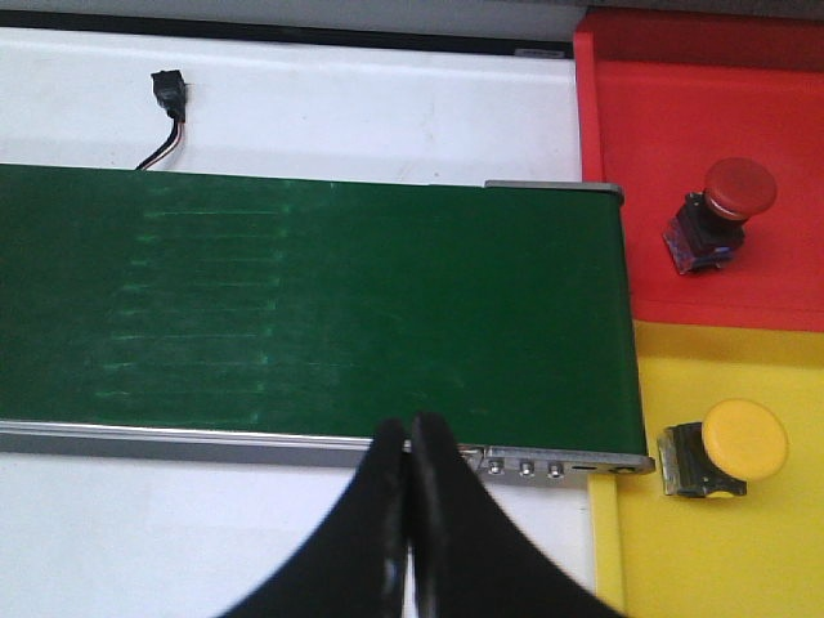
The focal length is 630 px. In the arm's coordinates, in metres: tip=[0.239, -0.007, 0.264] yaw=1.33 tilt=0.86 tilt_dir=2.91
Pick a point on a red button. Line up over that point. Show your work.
Red button: pixel (742, 189)
Going straight down, the gripper lands at: (430, 583)
Offset right in the picture ≈ 0.179 m
Offset up in the picture ≈ 0.191 m
Picture right, in the arm's axes = (cos(yaw), sin(yaw)) = (cos(1.33), sin(1.33)) = (0.238, 0.971)
Picture up, in the arm's axes = (-sin(yaw), cos(yaw)) = (-0.971, 0.238)
Move = offset right × picture right + offset up × picture up = 0.179 × (0.238, 0.971) + 0.191 × (-0.971, 0.238) = (-0.143, 0.219) m
New position = tip + move = (0.239, -0.007) + (-0.143, 0.219) = (0.096, 0.212) m
Length of the move = √((-0.143)² + 0.219²) = 0.262 m
Lined up to begin with (within 0.02 m)? 0.262 ≥ 0.02, so no
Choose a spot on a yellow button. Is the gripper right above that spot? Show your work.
Yellow button: pixel (744, 438)
Going straight down, the gripper lands at: (430, 583)
Offset right in the picture ≈ 0.146 m
Offset up in the picture ≈ 0.053 m
Picture right, in the arm's axes = (cos(yaw), sin(yaw)) = (cos(1.33), sin(1.33)) = (0.238, 0.971)
Picture up, in the arm's axes = (-sin(yaw), cos(yaw)) = (-0.971, 0.238)
Move = offset right × picture right + offset up × picture up = 0.146 × (0.238, 0.971) + 0.053 × (-0.971, 0.238) = (-0.017, 0.154) m
New position = tip + move = (0.239, -0.007) + (-0.017, 0.154) = (0.222, 0.147) m
Length of the move = √((-0.017)² + 0.154²) = 0.155 m
Lined up (within 0.02 m)? 0.155 ≥ 0.02, so no
